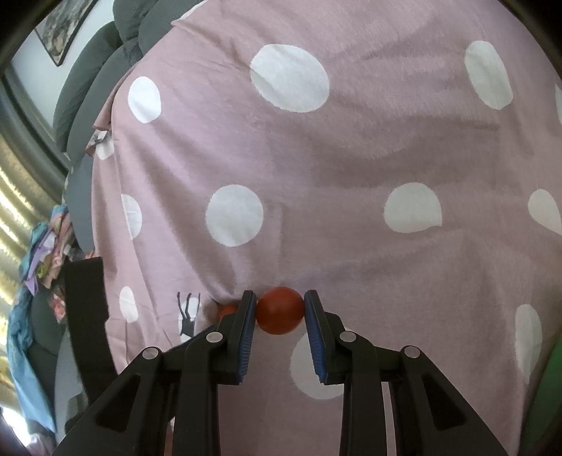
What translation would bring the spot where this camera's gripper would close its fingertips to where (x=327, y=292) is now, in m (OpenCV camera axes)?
(0.044, 0.013, 0.069)

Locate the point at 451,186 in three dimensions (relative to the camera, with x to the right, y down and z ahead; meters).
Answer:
(0.184, -0.057, 0.174)

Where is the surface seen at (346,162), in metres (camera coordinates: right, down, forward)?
(0.065, -0.076, 0.195)

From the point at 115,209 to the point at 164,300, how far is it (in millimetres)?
193

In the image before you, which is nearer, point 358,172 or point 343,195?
point 358,172

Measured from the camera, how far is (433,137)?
14.8 centimetres

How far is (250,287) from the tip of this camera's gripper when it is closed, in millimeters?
95

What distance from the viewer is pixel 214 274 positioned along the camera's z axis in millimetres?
228

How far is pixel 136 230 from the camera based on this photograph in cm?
27.0

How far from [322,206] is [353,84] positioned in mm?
130

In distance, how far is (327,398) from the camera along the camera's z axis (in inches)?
5.73

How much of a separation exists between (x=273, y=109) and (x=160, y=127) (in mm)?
149

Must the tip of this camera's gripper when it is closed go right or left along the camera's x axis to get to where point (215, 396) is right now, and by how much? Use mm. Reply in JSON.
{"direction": "left", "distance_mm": 21}

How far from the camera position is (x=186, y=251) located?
0.228 meters

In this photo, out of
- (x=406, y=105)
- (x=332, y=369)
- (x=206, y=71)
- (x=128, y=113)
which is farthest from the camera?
(x=128, y=113)

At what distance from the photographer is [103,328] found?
0.083m

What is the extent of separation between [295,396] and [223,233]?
18.7 cm

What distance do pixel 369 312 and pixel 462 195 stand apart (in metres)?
0.163

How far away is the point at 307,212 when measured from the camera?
23.0 centimetres

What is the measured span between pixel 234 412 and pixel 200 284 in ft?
0.496

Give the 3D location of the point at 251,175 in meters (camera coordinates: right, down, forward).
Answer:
(-0.032, -0.072, 0.232)

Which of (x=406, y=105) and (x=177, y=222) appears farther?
(x=177, y=222)

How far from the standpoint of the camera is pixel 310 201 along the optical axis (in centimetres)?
23.1

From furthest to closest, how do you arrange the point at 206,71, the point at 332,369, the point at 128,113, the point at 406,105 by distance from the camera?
the point at 128,113 > the point at 206,71 > the point at 406,105 > the point at 332,369

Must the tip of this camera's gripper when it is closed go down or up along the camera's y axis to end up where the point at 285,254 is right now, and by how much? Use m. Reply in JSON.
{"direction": "up", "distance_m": 0.022}

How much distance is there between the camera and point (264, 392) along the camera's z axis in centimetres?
17.1

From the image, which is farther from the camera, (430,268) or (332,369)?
(430,268)
